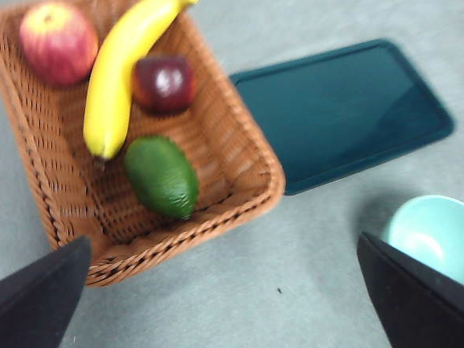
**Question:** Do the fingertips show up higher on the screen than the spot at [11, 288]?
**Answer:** Yes.

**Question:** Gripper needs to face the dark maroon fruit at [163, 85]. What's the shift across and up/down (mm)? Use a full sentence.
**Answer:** Aligning the claw with the dark maroon fruit at [163, 85] in the gripper's own frame takes 60 millimetres to the left and 15 millimetres up.

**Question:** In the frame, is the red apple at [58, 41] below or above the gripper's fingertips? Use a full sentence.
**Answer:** In the frame, the red apple at [58, 41] is above the gripper's fingertips.

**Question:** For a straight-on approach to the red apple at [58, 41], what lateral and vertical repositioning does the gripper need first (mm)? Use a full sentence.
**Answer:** Centering the claw on the red apple at [58, 41] means moving it 155 millimetres to the left and 54 millimetres up.

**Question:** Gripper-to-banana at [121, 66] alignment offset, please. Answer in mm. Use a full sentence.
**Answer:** The alignment correction needed for the banana at [121, 66] in the gripper's frame is 104 millimetres to the left and 30 millimetres up.

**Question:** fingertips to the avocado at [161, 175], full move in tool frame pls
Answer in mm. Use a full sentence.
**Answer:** In the gripper's own frame, the offset from the fingertips to the avocado at [161, 175] is 56 millimetres to the left, 51 millimetres down and 178 millimetres forward.

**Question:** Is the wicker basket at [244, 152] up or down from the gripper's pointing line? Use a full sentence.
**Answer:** To aim directly at the wicker basket at [244, 152], the end effector must shift, in its own frame, down.

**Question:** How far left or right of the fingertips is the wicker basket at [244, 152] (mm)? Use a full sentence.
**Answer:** Compared with the fingertips, the wicker basket at [244, 152] sits off to the side by 17 millimetres to the right.

